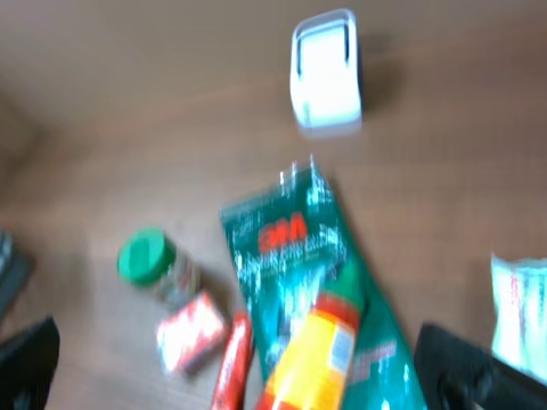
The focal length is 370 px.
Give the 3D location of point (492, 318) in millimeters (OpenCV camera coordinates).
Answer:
(178, 93, 319)

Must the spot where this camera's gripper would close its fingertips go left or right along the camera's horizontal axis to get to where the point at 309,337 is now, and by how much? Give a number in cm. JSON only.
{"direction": "right", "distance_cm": 3.8}

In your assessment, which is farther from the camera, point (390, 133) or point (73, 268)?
point (73, 268)

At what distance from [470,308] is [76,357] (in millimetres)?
450

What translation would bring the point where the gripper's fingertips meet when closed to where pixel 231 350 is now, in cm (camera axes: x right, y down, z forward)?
(-3.2, 11.1, 27.3)

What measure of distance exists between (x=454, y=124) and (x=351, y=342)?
292 millimetres

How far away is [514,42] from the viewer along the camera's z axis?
0.494 metres

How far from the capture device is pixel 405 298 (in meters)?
0.353

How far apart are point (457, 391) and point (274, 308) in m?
0.302

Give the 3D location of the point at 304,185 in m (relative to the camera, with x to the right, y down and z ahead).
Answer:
(0.037, -0.024, 0.455)

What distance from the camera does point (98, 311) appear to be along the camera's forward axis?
0.487 metres

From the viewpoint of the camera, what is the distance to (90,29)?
0.662 m

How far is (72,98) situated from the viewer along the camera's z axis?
2.762 feet

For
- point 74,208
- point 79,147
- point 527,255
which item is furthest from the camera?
point 79,147

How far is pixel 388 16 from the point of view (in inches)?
21.43

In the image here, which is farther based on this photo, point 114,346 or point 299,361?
point 114,346

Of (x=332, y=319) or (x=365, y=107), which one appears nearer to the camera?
(x=332, y=319)

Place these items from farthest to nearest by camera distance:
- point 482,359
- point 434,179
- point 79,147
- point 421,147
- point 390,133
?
point 79,147
point 390,133
point 421,147
point 434,179
point 482,359

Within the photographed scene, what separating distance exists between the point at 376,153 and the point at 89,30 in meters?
0.577

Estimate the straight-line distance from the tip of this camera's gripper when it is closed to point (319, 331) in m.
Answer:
0.225

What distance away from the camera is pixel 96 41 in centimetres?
68.3

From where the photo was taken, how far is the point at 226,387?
0.349 m

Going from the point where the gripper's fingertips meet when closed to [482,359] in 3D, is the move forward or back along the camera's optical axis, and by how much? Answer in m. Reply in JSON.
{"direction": "back", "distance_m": 0.019}

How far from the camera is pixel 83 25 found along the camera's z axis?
0.658 m

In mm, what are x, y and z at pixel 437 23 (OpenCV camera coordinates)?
(228, -256, 540)

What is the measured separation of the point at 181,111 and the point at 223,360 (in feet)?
1.668

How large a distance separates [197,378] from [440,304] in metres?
0.246
